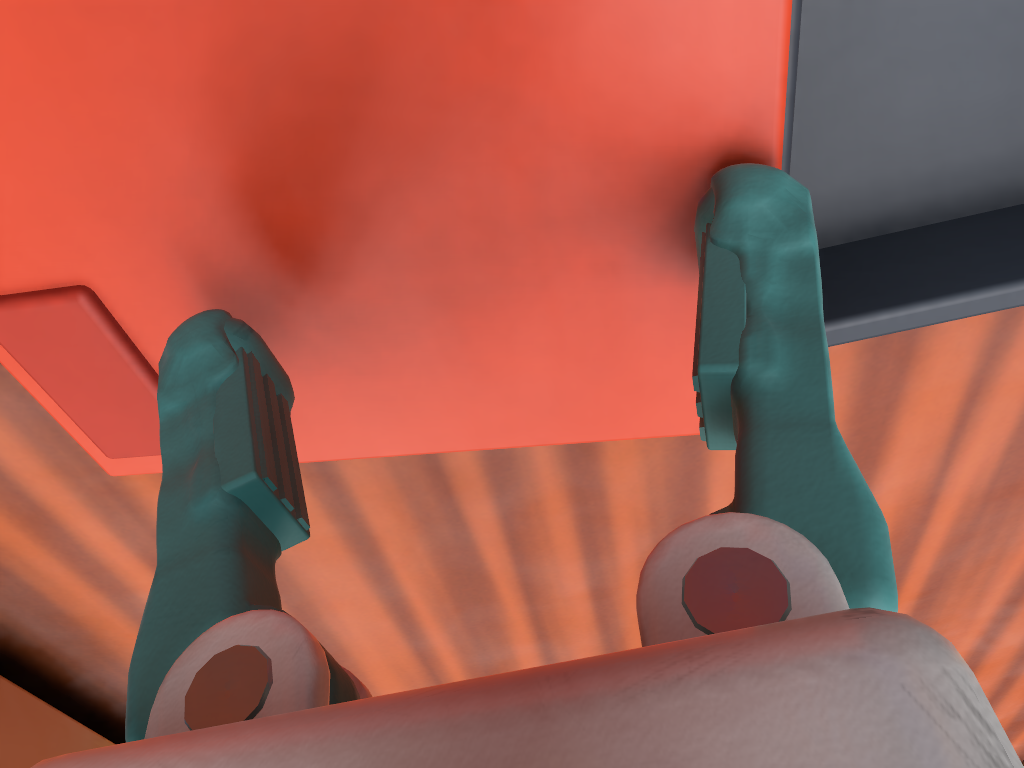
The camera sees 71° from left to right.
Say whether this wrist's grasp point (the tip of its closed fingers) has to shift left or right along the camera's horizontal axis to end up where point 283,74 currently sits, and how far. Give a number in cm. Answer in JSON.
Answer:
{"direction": "left", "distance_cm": 2.7}

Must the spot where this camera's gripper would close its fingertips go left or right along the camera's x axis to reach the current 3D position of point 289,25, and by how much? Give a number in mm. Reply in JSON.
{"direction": "left", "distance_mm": 25}

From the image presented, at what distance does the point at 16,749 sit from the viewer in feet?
0.843

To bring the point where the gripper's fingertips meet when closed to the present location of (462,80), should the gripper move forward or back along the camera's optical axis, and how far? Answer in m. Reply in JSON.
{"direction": "back", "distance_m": 0.019}

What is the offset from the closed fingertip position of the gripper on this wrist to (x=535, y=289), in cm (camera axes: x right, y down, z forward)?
(1.0, -0.1, 0.6)

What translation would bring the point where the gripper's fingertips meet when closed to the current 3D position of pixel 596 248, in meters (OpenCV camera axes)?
(0.020, -0.007, -0.001)

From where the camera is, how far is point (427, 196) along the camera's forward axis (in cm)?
11.7

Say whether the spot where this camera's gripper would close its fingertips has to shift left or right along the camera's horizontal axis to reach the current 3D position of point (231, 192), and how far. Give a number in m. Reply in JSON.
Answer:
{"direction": "left", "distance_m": 0.040}

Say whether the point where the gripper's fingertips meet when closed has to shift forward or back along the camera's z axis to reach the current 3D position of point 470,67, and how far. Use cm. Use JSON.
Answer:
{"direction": "back", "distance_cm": 2.1}

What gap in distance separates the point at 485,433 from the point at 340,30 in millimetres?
86

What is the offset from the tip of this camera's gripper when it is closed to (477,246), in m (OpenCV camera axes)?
(0.000, -0.008, 0.001)

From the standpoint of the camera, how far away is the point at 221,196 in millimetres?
120

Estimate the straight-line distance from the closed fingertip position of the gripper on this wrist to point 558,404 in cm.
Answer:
3.7

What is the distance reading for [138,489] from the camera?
0.743ft

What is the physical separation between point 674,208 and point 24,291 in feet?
0.403

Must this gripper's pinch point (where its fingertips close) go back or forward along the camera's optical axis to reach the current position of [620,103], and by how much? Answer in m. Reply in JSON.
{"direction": "back", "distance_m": 0.019}

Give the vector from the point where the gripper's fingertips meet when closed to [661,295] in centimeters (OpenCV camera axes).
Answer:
(3.2, 0.0, 0.5)

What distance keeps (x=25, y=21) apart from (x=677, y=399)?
0.124 metres

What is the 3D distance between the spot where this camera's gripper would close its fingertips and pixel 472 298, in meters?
0.009

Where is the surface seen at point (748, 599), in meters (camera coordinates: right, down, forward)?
(0.021, 0.019, 0.063)
